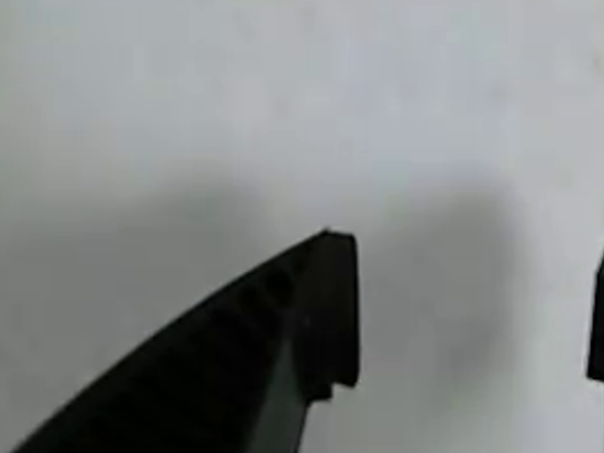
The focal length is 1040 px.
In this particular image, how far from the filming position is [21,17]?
16.7 cm

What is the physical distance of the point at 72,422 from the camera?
0.338 ft

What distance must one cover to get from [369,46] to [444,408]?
0.187 ft

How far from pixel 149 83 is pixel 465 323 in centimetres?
6.2

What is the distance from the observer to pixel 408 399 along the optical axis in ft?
0.54

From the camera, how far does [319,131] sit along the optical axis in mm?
163

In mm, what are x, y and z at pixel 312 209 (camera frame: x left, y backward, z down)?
(-2, -164, -3)

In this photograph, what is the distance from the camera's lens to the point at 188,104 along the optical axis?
0.17m

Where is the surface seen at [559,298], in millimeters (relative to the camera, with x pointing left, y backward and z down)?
(-40, -161, 11)

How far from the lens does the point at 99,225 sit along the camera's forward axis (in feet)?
0.55

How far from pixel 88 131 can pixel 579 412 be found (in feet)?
0.29

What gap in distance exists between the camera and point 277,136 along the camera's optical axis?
164 millimetres

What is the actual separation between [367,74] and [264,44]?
17 millimetres

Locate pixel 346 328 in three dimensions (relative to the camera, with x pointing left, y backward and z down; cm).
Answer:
(-0.6, -13.4, 1.3)

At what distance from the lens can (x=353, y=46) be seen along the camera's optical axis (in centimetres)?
16.2

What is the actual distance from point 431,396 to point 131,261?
5.1cm

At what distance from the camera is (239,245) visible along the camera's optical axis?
16.5 centimetres
